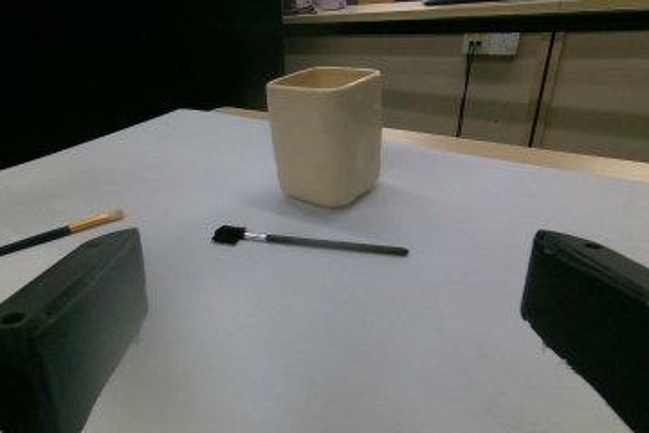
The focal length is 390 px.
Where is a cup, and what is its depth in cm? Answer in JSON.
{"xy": [321, 100], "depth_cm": 30.4}
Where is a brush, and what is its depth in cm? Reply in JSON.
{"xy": [107, 217], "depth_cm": 38.1}
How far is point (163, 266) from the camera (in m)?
0.31
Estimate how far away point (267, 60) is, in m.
1.41
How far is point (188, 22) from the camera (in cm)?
113.5
